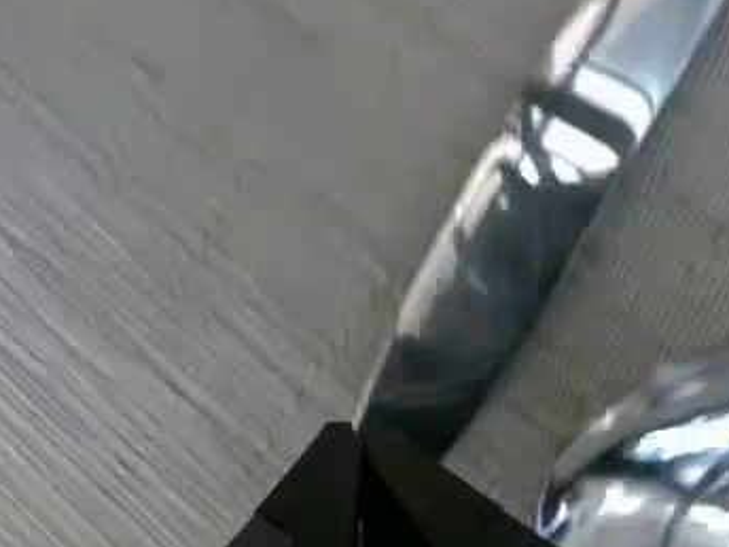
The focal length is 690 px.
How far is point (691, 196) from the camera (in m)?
0.10
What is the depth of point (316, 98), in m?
0.12
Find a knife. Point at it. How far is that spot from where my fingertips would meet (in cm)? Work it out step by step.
Where the fingertips would meet: pixel (362, 456), depth ≈ 10.9 cm
Knife: pixel (535, 274), depth ≈ 10.5 cm
Ahead = object depth − fingertip depth = 10.5 − 10.9 = -0.4 cm
Right of the fingertips ≈ 2.6 cm
Down from the fingertips ≈ -2.8 cm
Total distance = √(ahead² + right² + down²) = √((-0.4)² + 2.6² + (-2.8)²) = 3.8 cm
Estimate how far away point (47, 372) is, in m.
0.14
